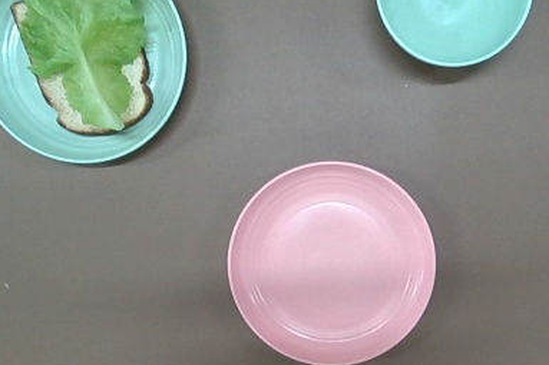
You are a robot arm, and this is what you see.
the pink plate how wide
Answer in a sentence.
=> That'd be about 19.6cm.
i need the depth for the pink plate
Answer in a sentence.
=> I'd say 55.1cm.
